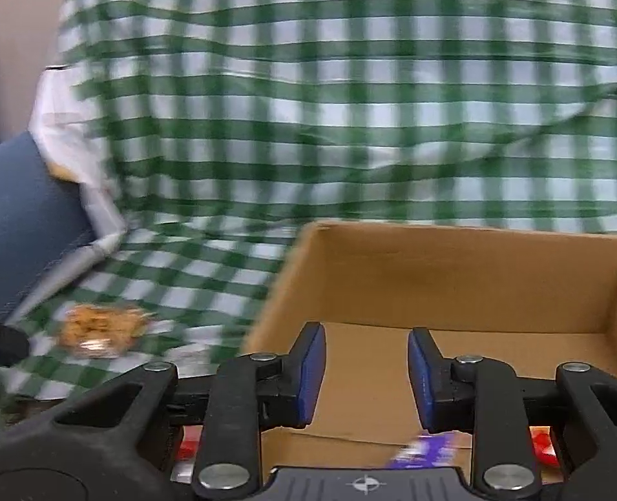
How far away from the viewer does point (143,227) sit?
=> 68 cm
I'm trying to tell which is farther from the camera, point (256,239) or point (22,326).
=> point (256,239)
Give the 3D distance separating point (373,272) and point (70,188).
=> 42 cm
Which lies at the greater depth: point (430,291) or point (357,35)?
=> point (357,35)
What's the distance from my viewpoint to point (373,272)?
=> 41 cm
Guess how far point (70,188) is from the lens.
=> 58 cm
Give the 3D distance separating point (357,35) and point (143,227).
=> 40 cm
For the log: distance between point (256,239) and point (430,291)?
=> 30 cm
